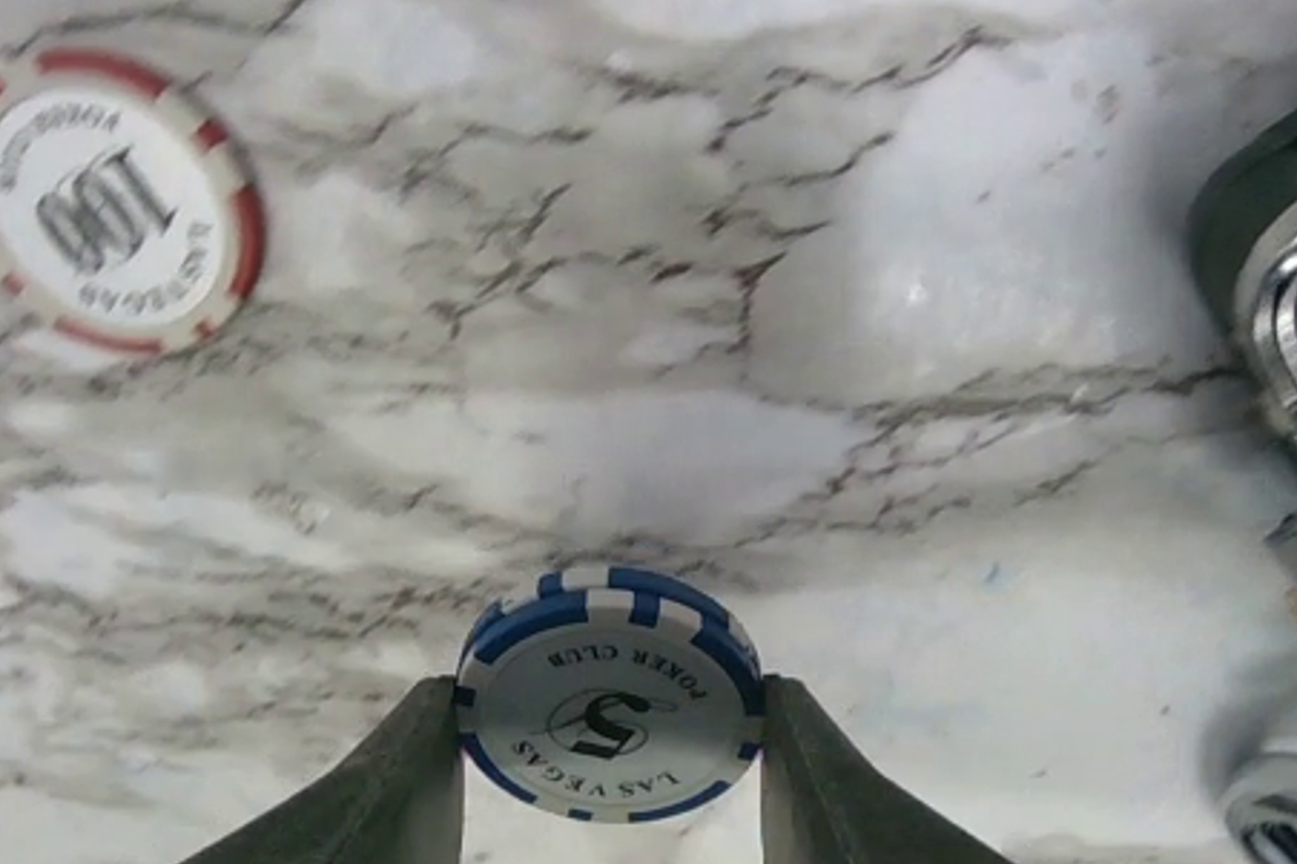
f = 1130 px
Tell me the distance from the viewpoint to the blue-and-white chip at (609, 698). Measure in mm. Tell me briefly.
It's 140 mm away.
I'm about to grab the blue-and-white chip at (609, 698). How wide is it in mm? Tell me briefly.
About 39 mm.
